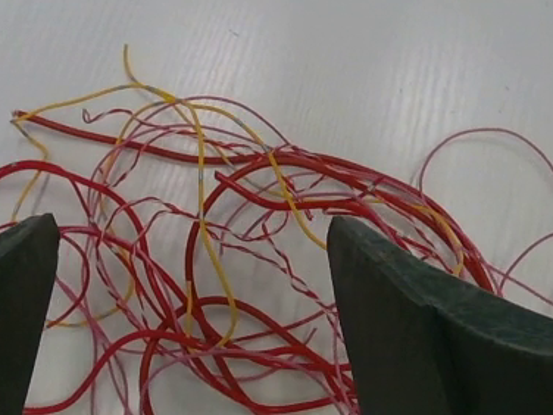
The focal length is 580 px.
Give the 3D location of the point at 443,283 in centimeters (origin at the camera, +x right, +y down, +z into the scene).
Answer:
(2.8, 1.2, 10.1)

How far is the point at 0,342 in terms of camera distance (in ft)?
0.354

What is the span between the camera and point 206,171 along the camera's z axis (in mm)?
247

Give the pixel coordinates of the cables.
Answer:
(225, 289)

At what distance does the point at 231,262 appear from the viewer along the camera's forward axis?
0.240 metres

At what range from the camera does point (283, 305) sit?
0.240m

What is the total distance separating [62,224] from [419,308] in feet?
0.597

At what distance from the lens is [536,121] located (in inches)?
10.91

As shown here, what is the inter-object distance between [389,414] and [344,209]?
149 mm

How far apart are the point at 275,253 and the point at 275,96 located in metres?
0.072

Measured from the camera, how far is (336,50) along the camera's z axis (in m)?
0.270

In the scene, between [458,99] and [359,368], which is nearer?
[359,368]

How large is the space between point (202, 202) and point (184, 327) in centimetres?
5.1

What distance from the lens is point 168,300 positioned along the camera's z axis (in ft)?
0.760

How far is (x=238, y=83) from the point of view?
0.851ft

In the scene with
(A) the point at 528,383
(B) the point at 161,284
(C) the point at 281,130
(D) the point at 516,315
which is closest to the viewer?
(A) the point at 528,383

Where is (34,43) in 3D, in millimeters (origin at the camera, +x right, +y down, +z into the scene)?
(-111, -75, 249)
